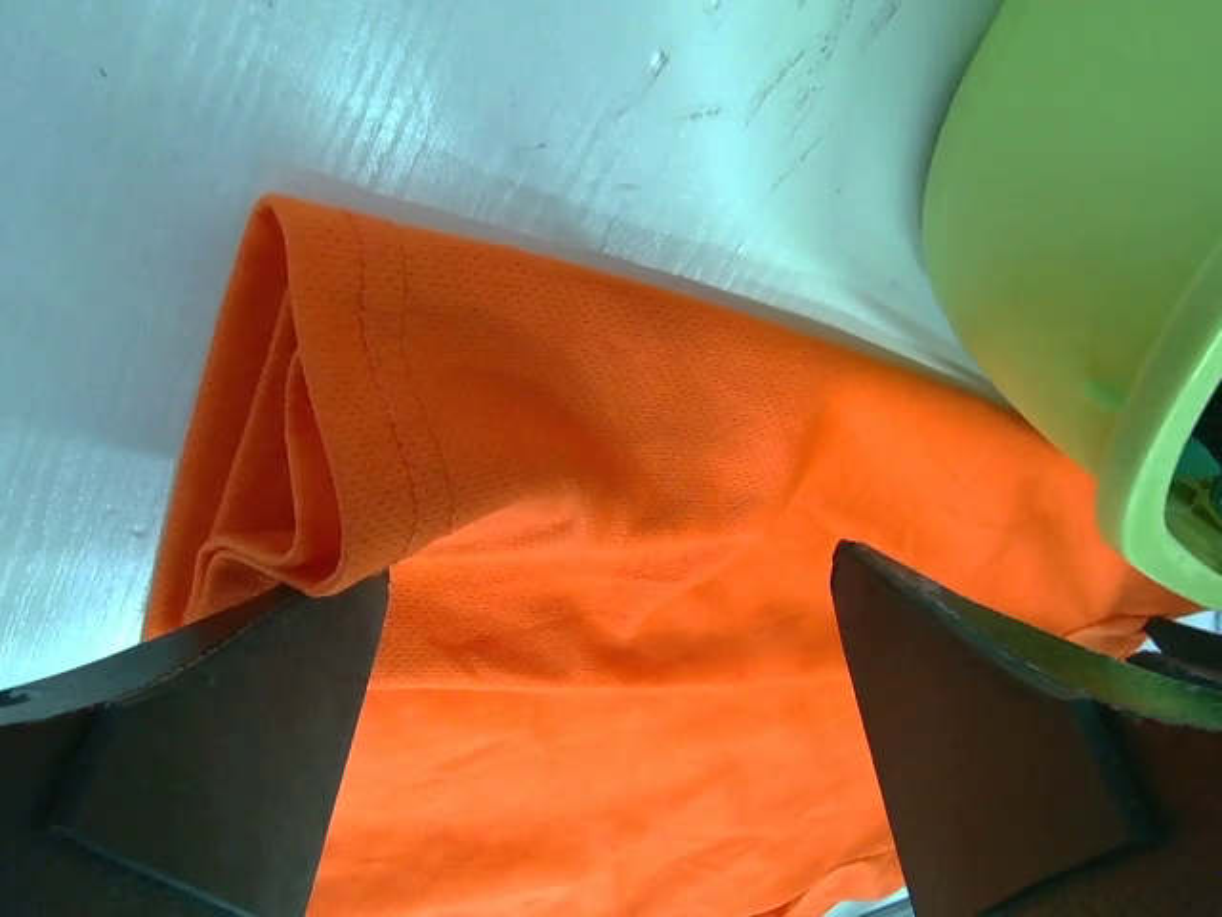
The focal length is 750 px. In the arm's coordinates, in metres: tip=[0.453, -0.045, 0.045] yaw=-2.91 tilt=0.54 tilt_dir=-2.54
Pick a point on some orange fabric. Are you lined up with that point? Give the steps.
Orange fabric: pixel (604, 476)
Where the gripper would land: (595, 541)
Gap right in the picture ≈ 0.004 m
Gap up in the picture ≈ 0.012 m
Picture right, in the arm's axes = (cos(yaw), sin(yaw)) = (cos(-2.91), sin(-2.91)) = (-0.973, -0.230)
Picture up, in the arm's axes = (-sin(yaw), cos(yaw)) = (0.230, -0.973)
Move = gap right × picture right + gap up × picture up = 0.004 × (-0.973, -0.230) + 0.012 × (0.230, -0.973) = (-0.001, -0.013) m
Target = tip + move = (0.453, -0.045) + (-0.001, -0.013) = (0.452, -0.058) m
Length of the move = √((-0.001)² + (-0.013)²) = 0.013 m
Lined up (within 0.02 m)? 0.013 < 0.02, so yes
